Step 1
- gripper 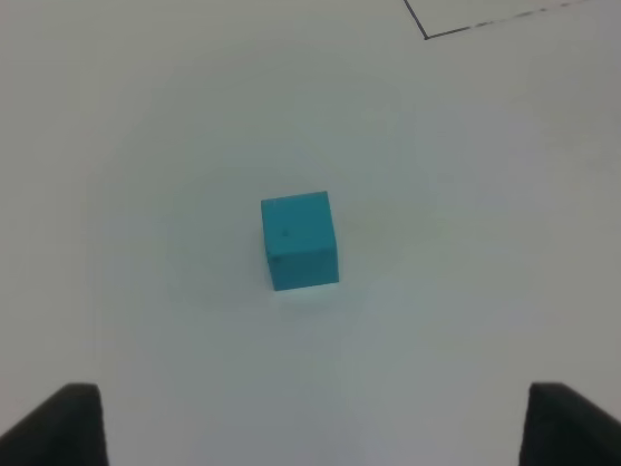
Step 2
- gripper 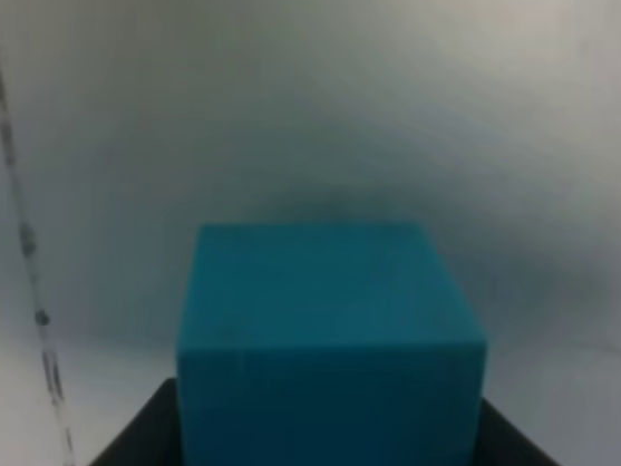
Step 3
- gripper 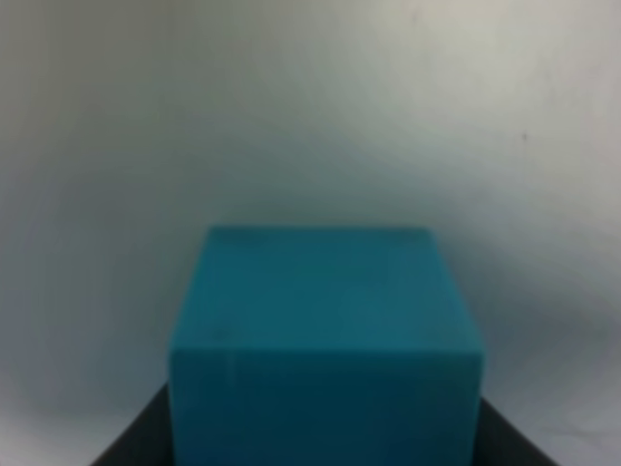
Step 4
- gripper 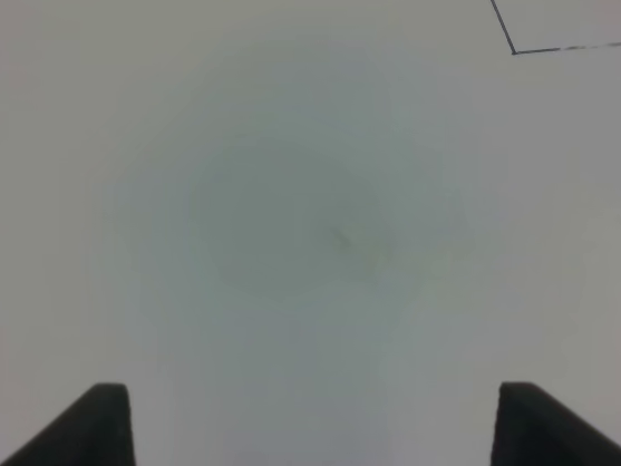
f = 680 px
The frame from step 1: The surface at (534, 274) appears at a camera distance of 38.7 centimetres.
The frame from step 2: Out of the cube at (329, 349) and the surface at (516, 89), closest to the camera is the cube at (329, 349).
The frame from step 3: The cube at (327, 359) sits 9.1 centimetres from the camera.
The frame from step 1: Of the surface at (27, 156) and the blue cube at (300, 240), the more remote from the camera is the surface at (27, 156).
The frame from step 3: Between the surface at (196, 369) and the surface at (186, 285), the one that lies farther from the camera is the surface at (186, 285).
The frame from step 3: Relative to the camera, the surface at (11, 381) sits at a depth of 12.9 centimetres.
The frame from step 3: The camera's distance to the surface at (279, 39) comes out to 10.8 centimetres.
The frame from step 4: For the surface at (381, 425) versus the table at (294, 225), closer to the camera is the surface at (381, 425).
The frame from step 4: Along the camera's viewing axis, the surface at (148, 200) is 42.5 centimetres out.
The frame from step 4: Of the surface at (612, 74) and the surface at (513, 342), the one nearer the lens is the surface at (513, 342).
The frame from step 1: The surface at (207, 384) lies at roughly 36.1 centimetres from the camera.
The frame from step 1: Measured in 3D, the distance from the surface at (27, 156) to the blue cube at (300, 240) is 21.7 centimetres.
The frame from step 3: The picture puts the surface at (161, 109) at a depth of 11.0 centimetres.
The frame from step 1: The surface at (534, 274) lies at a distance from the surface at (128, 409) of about 23.4 centimetres.
